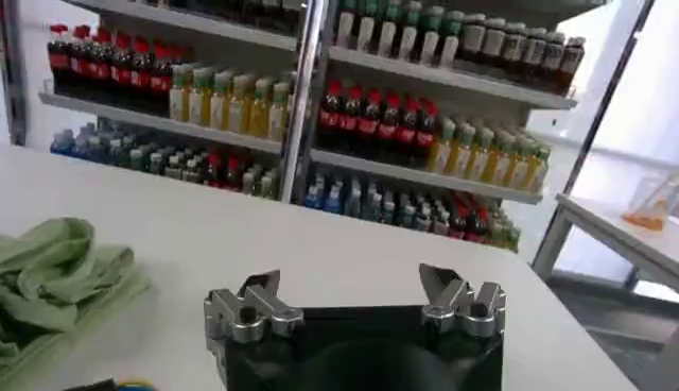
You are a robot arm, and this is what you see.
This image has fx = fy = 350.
- depth offset pixel column 30, row 77 relative to pixel column 524, row 274: 51.6 inches
- pixel column 122, row 228 camera distance: 17.1 inches
- true distance pixel column 74, row 347 to pixel column 116, row 148: 49.9 inches
